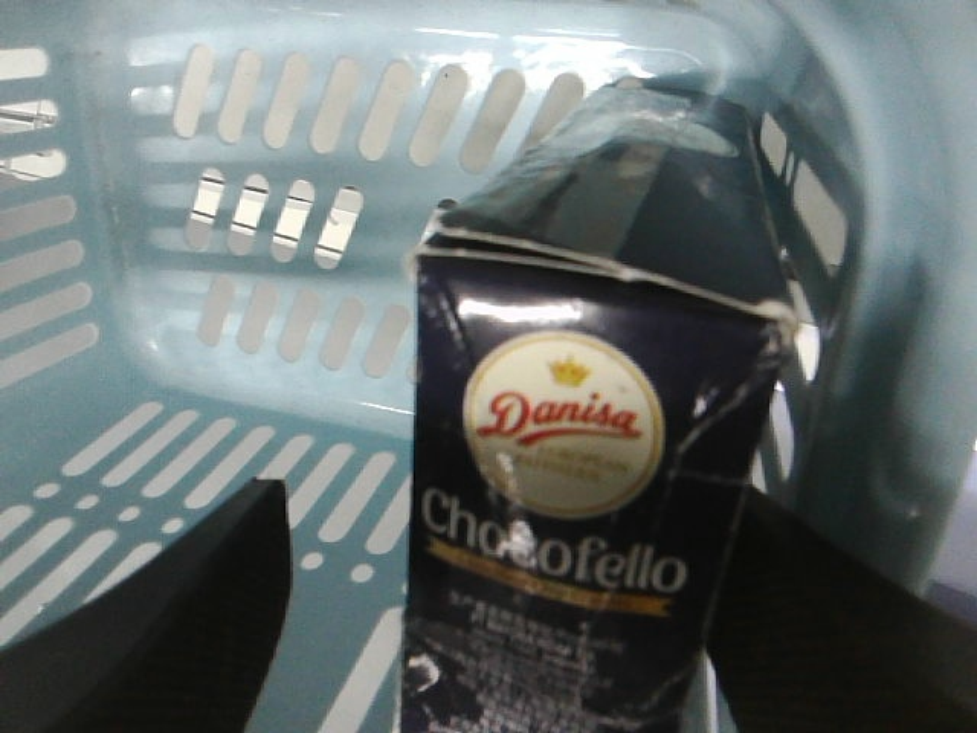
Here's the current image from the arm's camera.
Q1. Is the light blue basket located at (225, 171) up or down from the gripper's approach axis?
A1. Up

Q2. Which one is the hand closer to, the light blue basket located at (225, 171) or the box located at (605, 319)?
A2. The box

